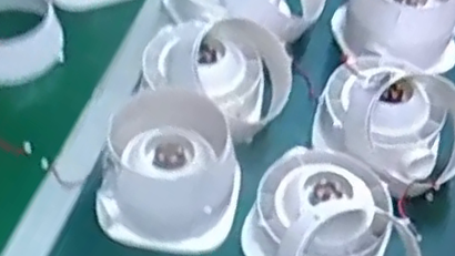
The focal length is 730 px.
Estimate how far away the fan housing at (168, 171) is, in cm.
70.8
